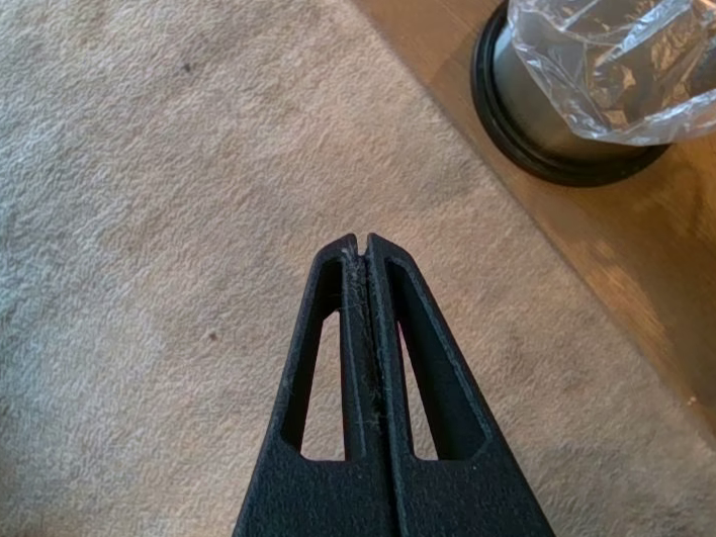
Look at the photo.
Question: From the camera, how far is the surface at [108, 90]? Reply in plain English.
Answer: Depth: 686 mm.

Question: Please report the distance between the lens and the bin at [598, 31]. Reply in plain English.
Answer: Roughly 435 mm from the viewpoint.

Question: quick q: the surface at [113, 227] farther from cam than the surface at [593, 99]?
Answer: Yes.

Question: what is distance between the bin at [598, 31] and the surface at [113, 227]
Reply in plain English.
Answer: That's roughly 476 mm.

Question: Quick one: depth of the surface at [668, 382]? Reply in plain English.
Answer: The depth is 702 mm.

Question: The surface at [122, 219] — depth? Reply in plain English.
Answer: It's roughly 666 mm from the lens.

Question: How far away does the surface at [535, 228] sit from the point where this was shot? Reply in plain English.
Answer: Its depth is about 712 mm.

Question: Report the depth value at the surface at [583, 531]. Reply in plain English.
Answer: I'd estimate 668 mm.

